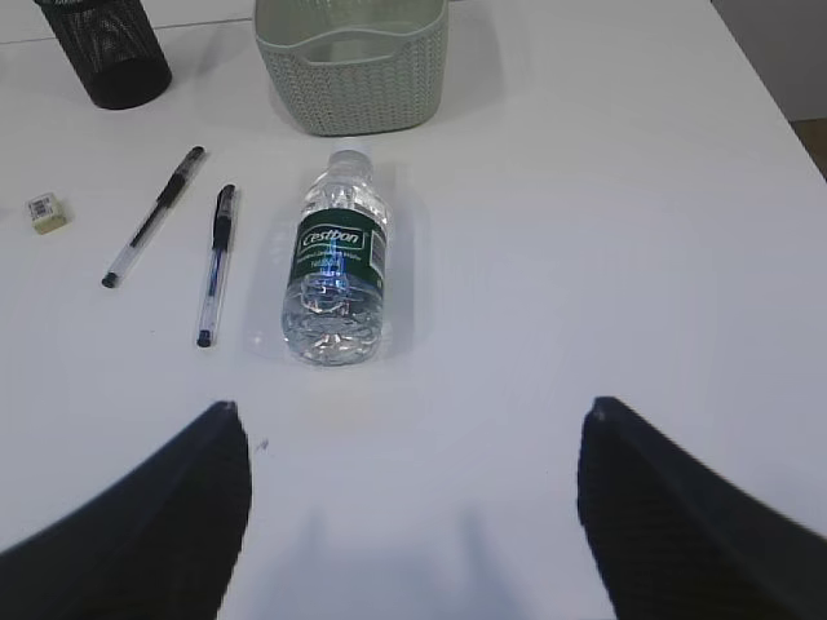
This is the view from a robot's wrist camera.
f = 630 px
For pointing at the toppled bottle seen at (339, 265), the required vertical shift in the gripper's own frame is down.
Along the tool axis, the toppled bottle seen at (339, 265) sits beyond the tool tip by 24.4 cm.
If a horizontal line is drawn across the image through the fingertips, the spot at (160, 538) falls below it.
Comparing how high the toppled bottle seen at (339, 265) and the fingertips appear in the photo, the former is higher.
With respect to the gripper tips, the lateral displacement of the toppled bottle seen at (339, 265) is 3.7 cm to the left.
